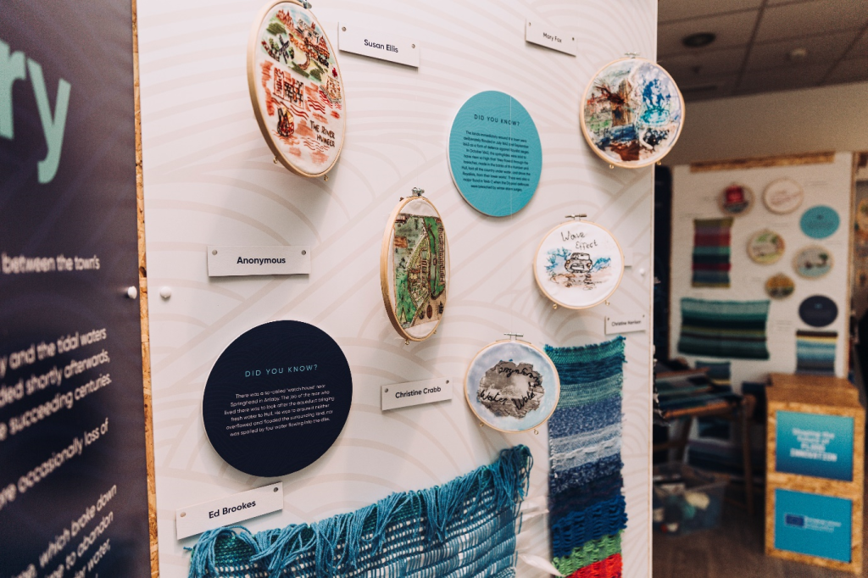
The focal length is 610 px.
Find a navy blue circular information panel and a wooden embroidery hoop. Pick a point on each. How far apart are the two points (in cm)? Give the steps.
Navy blue circular information panel: at (277, 397), depth ~ 74.6 cm
Wooden embroidery hoop: at (386, 264), depth ~ 71.7 cm
Offset across the image ~ 21.2 cm
Depth offset = 74.6 - 71.7 = 2.9 cm
Straight-line distance = sqrt(offset across the image**2 + depth offset**2) = sqrt(21.2**2 + 2.9**2) = 21.4 cm
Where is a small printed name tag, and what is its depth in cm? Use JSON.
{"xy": [228, 509], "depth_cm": 72.6}
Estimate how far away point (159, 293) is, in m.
0.688
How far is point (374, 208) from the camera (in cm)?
81.7
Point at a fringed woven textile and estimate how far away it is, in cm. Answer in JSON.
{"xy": [390, 534], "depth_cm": 82.3}
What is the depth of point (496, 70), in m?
0.912
